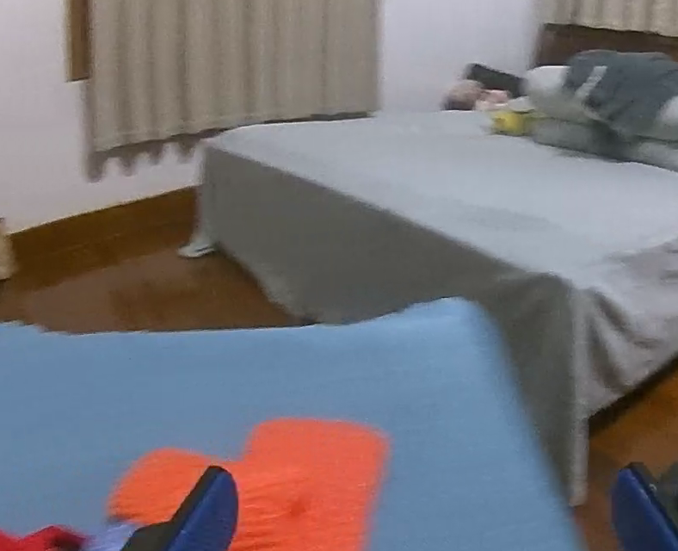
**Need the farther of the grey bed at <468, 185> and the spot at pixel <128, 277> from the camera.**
The spot at pixel <128, 277> is further away.

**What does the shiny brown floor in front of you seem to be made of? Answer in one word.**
Wood

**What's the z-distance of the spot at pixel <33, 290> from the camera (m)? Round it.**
Roughly 1.9 m.

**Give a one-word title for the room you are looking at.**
Bedroom

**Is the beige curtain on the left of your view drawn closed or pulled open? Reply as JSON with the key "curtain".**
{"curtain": "closed"}

